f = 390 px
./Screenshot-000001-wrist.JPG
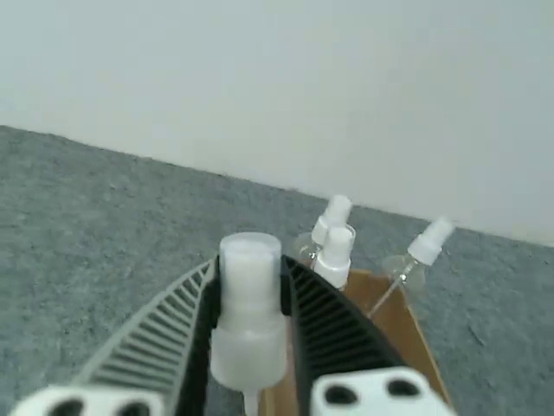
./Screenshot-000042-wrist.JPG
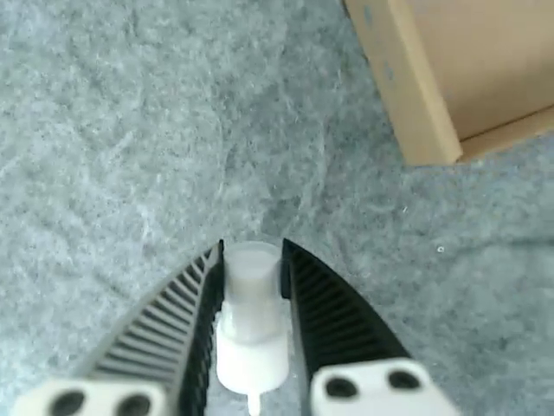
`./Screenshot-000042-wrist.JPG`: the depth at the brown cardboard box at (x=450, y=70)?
17.6 centimeters.
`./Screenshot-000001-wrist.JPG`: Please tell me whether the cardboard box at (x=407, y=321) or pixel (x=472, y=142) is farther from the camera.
Pixel (x=472, y=142).
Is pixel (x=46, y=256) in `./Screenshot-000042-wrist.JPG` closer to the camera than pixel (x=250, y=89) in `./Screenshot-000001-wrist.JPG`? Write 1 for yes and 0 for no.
1
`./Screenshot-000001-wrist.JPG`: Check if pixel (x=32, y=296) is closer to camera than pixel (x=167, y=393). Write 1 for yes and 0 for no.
0
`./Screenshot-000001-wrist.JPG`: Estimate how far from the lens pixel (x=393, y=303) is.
42.5 centimeters.
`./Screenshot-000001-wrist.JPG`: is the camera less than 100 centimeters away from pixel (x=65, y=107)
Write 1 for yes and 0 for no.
1
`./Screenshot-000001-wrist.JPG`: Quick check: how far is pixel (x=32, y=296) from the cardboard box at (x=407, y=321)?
36.0 centimeters.
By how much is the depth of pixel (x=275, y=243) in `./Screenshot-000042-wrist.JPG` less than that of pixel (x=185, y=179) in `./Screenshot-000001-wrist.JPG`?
37.2 centimeters.
